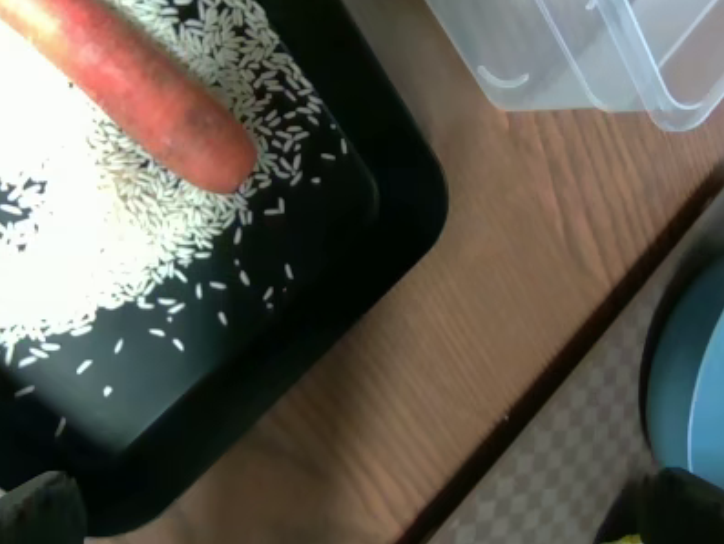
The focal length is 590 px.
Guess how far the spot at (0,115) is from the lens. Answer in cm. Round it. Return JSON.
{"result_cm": 19}

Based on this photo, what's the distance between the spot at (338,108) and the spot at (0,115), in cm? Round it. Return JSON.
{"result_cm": 12}

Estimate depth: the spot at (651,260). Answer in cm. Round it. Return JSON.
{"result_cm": 37}

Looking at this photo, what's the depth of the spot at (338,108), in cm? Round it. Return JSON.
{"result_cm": 25}

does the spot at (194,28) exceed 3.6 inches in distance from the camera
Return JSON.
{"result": true}

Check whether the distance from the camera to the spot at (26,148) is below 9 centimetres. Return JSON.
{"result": false}

